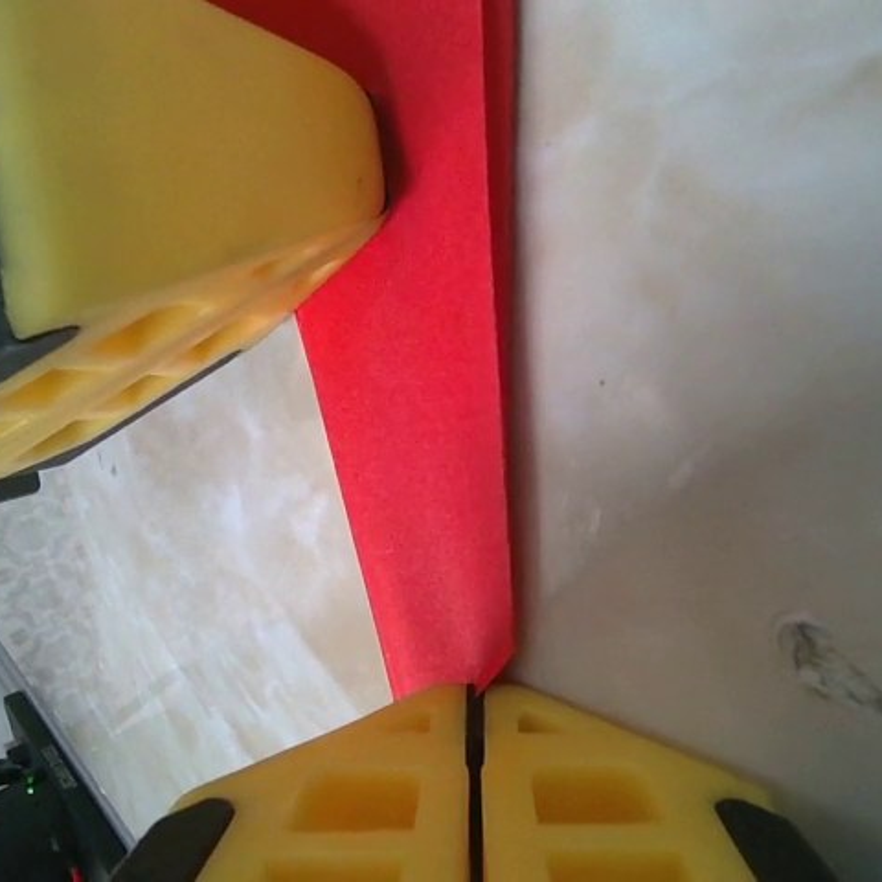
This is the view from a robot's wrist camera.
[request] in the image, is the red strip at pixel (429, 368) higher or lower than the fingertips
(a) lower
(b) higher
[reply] (b) higher
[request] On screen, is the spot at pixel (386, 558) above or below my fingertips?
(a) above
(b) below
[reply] (a) above
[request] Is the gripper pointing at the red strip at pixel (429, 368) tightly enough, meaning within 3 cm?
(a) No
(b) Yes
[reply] (a) No
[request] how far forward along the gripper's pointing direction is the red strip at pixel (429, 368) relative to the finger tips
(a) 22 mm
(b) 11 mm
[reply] (b) 11 mm
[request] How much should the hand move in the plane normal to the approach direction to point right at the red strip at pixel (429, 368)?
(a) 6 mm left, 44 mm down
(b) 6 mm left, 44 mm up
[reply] (b) 6 mm left, 44 mm up
